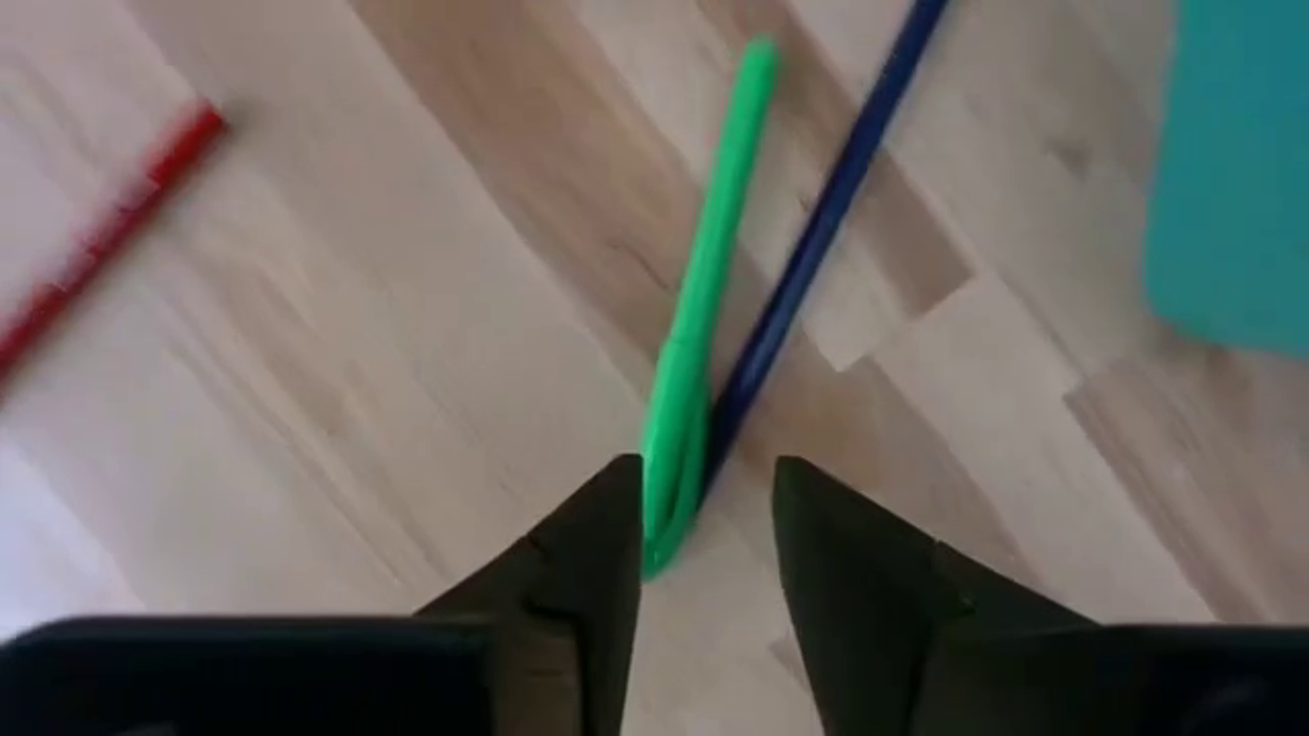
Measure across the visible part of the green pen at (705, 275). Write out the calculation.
Physical size: about 13.6 cm
Edge pixels: (650, 578), (748, 43)
Size in pixels = sqrt((748 - 650)^2 + (578 - 43)^2) = 544 px
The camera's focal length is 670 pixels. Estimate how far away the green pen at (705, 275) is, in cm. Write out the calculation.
Distance = focal length * physical size / size in pixels = 670 * 13.6 / 544 = 16.8 cm
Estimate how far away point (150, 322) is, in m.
0.17
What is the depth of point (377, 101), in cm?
16.4
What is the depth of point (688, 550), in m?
0.17
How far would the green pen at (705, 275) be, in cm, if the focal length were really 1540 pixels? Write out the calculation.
Distance = focal length * physical size / size in pixels = 1540 * 13.6 / 544 = 38.5 cm
